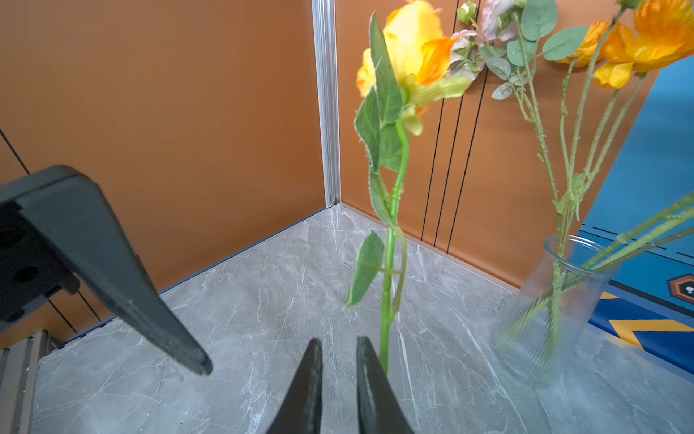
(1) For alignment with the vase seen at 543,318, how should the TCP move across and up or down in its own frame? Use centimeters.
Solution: Shift 27.9 cm right and 18.3 cm down.
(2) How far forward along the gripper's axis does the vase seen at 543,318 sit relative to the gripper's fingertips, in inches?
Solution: About 6.5 in.
